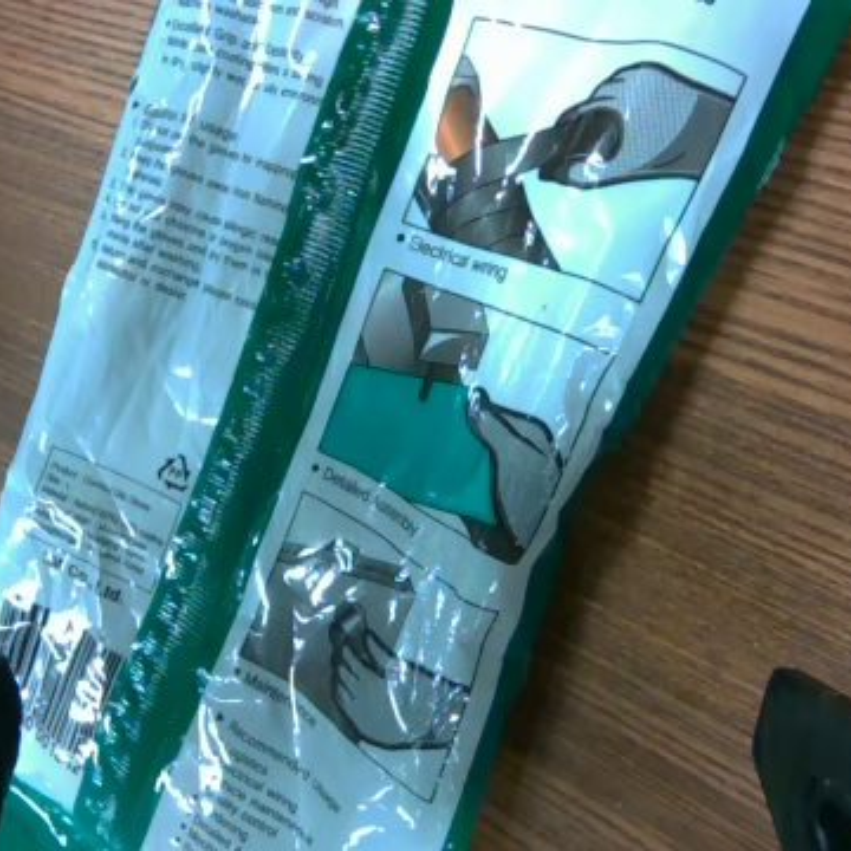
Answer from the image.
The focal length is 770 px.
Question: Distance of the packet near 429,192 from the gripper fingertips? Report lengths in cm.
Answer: 9.1 cm

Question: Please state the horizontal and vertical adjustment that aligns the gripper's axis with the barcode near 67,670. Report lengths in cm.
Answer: left: 7.4 cm; down: 5.3 cm

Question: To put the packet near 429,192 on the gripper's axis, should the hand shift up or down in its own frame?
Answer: up

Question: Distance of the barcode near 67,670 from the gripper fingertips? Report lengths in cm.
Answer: 11.1 cm

